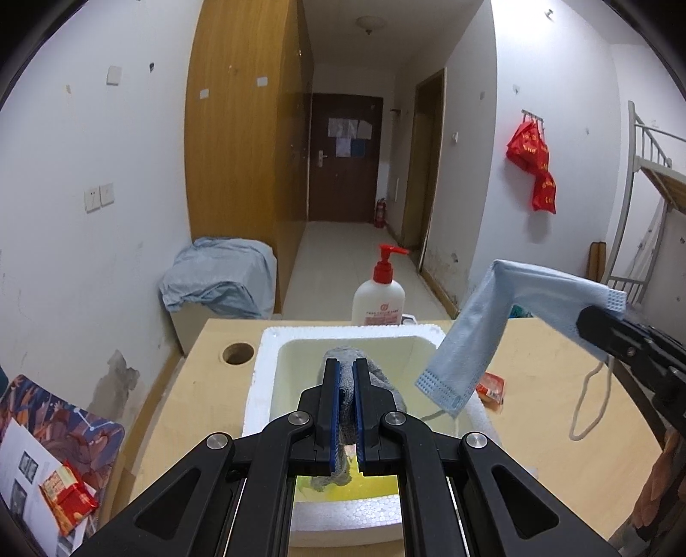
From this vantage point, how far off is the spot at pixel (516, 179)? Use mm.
1303
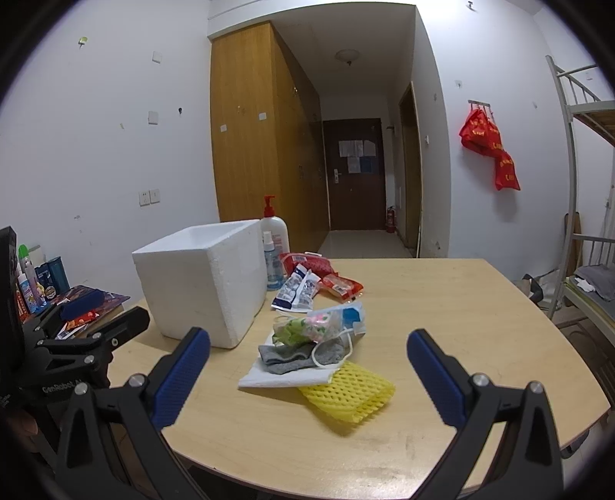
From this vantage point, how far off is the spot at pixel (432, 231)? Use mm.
1922
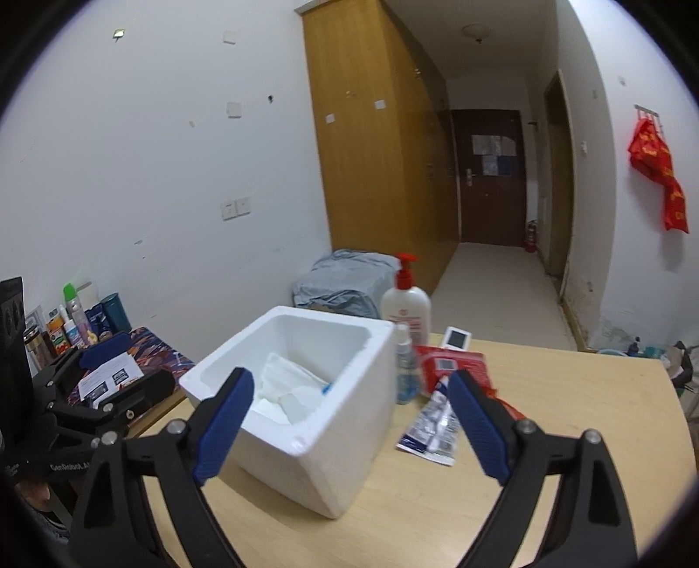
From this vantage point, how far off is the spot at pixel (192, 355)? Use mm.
1052
